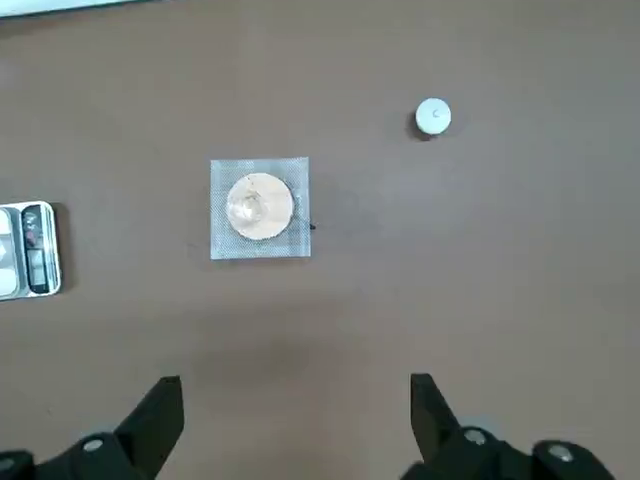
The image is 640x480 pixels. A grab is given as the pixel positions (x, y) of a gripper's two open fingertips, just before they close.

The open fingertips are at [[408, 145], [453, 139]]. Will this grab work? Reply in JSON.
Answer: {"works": false, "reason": "slips"}

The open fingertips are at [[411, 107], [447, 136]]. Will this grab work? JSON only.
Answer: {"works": true}

